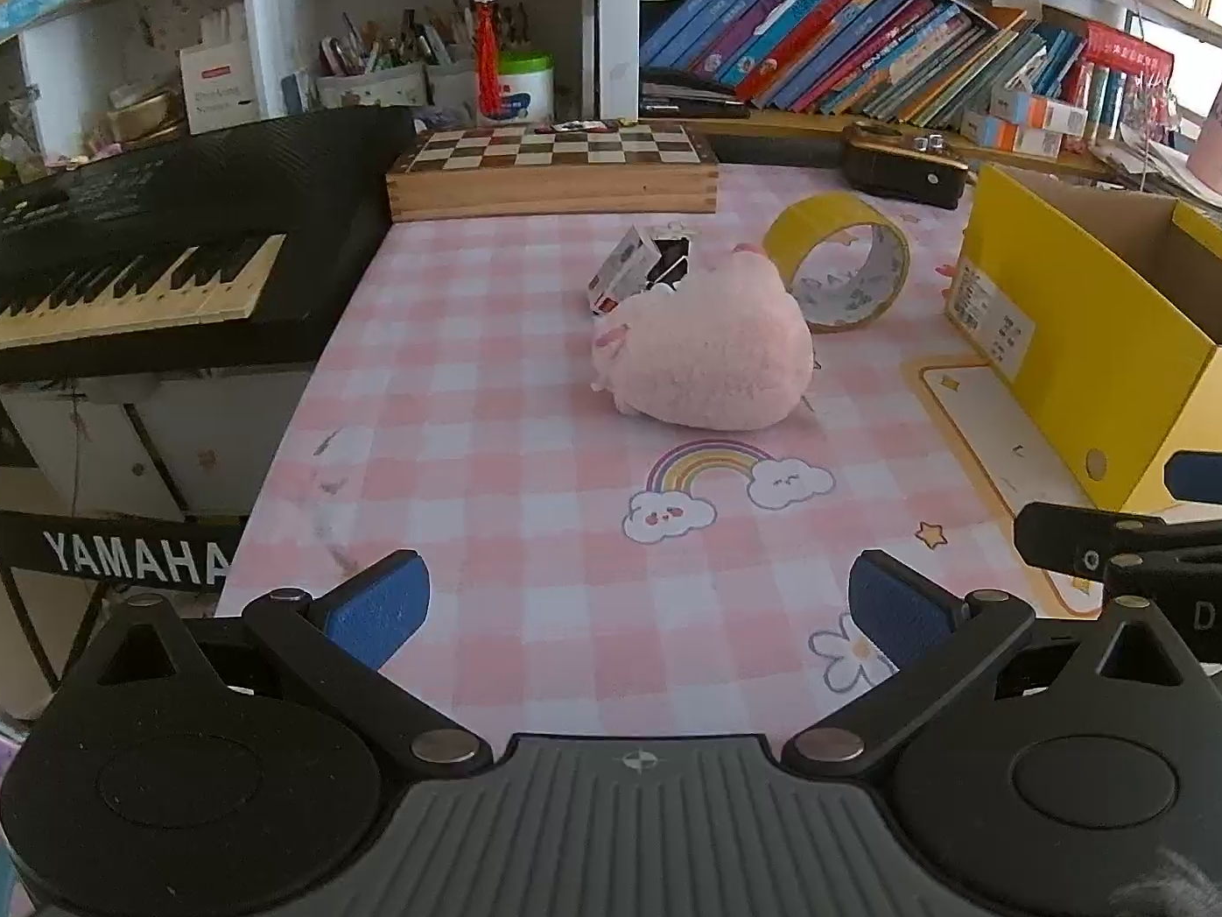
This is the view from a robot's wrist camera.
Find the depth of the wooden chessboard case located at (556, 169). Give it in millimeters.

The wooden chessboard case located at (556, 169) sits about 526 mm away.

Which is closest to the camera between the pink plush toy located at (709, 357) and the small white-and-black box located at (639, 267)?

The pink plush toy, it seems.

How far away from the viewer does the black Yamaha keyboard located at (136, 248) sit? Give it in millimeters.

Roughly 477 mm.

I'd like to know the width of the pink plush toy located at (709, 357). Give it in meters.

0.103 m wide.

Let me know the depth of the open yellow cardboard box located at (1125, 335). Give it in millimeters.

Its depth is about 266 mm.

